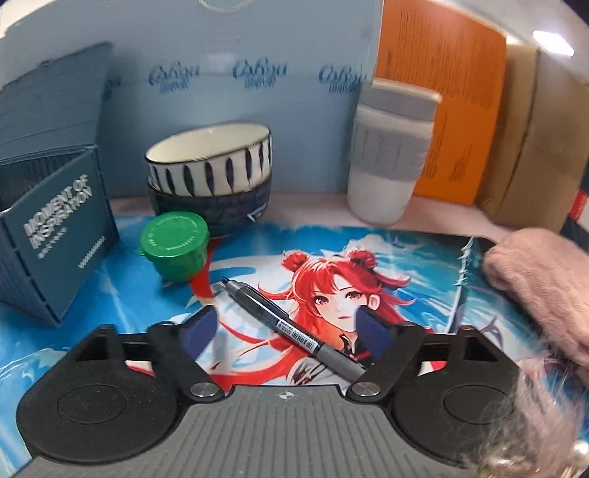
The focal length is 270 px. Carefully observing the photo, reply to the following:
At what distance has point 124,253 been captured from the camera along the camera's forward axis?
8.23 inches

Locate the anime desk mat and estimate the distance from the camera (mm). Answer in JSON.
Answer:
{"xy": [423, 264], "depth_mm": 224}

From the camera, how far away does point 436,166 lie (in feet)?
1.05

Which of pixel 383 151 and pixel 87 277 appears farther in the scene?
pixel 383 151

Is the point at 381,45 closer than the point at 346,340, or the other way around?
the point at 346,340

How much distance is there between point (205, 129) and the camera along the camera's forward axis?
0.817ft

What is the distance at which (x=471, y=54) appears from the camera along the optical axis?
8.84 inches

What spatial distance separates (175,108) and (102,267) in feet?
0.55

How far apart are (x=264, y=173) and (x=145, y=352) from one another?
164 millimetres

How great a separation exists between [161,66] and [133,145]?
0.297 ft

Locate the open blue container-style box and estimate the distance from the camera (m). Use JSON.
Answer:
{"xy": [55, 235], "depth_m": 0.136}

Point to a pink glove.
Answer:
(533, 268)

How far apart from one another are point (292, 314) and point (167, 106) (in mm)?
228

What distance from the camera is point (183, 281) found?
7.50 inches

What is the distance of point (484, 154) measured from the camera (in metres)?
0.30

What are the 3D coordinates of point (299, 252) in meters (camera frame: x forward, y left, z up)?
(0.227, -0.013, -0.007)

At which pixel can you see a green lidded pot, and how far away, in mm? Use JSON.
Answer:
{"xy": [176, 250], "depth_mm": 162}

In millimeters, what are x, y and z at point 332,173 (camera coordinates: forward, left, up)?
(306, -55, 81)

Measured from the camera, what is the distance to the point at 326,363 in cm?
14.2

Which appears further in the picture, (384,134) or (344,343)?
(384,134)

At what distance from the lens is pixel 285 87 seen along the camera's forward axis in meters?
0.24
